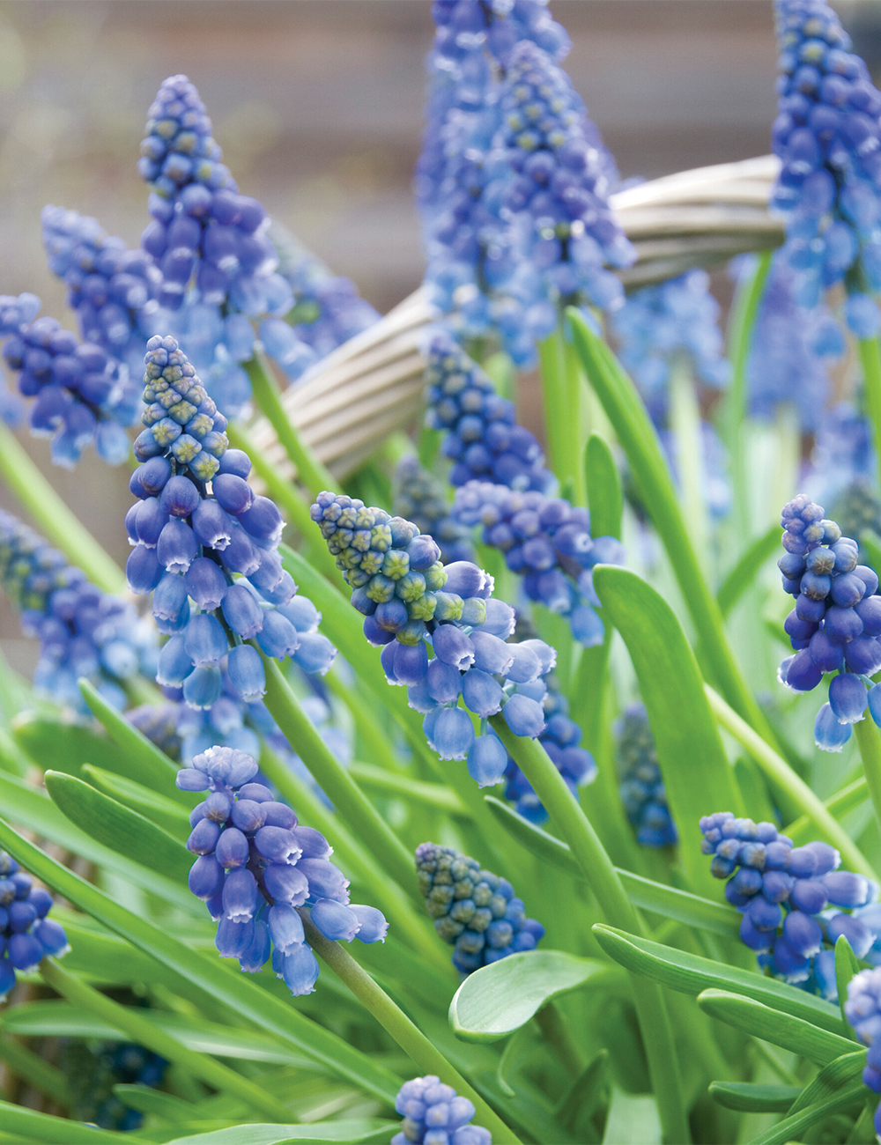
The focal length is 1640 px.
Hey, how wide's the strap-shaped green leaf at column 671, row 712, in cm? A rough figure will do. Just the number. 1
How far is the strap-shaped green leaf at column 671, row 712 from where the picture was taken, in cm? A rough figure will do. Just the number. 26
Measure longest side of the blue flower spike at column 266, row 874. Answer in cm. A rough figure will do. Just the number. 3
